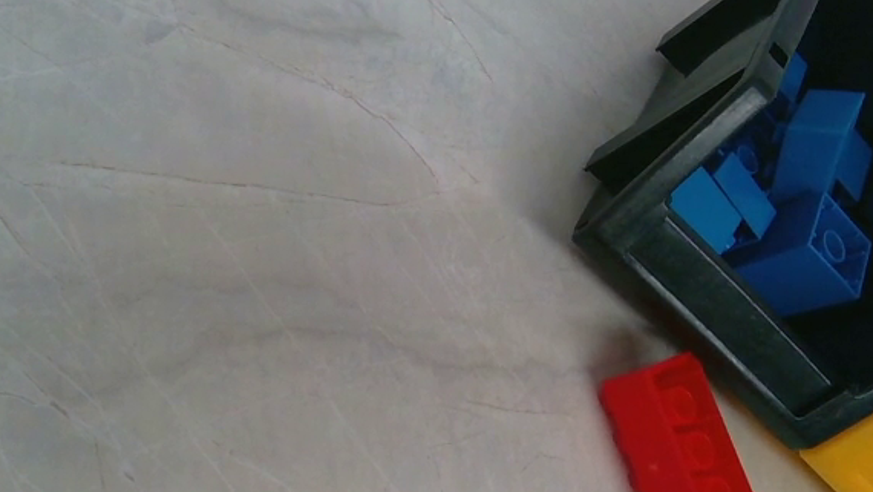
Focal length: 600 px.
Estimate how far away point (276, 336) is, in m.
0.175
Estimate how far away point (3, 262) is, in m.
0.149
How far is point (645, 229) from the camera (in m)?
0.191
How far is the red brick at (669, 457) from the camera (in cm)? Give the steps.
Actual span ≈ 3.7 cm
Opposite edges: (628, 475), (728, 434)
Apparent span = √((728 − 628)² + (475 − 434)²) = 108 px
Distance from the camera = focal length × actual span ÷ apparent span = 600 × 3.7 ÷ 108 = 20.6 cm
